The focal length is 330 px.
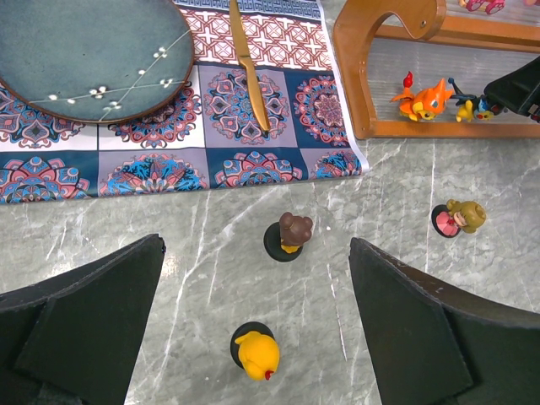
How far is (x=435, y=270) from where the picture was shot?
1.381ft

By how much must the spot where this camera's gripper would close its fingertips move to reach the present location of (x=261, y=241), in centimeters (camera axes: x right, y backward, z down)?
(-0.2, -22.6, 2.4)

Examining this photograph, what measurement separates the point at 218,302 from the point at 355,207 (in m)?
0.204

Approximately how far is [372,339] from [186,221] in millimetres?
277

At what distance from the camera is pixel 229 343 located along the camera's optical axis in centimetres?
33.5

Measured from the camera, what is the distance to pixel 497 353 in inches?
2.08

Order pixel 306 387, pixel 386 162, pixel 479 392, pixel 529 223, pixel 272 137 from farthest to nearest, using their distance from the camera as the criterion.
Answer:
pixel 529 223 > pixel 386 162 > pixel 272 137 > pixel 306 387 > pixel 479 392

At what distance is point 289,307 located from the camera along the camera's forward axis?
36.1 cm

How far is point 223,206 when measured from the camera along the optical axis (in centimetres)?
37.5

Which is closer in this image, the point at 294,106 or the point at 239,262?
the point at 239,262

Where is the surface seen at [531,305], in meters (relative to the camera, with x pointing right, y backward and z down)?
(0.357, -0.443, 0.137)

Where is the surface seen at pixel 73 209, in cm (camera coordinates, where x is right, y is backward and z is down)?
(-19.9, -33.4, 0.5)

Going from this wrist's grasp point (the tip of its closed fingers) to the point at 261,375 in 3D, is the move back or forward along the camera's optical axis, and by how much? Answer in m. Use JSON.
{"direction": "forward", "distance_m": 0.132}

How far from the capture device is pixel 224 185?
0.374 metres

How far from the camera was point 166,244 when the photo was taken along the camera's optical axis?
34.8 centimetres

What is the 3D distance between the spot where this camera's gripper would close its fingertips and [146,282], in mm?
48

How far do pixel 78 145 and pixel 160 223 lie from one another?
12.2cm

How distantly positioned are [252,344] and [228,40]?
1.236 ft

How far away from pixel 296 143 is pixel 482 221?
0.244m

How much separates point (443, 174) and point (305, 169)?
21.9 centimetres

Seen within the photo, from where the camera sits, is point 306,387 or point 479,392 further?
point 306,387

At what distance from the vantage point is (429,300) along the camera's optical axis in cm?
7.8

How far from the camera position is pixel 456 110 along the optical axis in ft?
1.684

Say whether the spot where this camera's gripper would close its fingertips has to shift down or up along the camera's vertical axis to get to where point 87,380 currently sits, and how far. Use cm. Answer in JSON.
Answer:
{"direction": "down", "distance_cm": 3.0}

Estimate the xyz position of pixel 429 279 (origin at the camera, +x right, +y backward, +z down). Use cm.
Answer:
(4.6, -9.4, 2.1)

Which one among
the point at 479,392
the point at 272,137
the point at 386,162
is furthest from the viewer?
the point at 386,162

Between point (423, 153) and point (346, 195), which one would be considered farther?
point (423, 153)
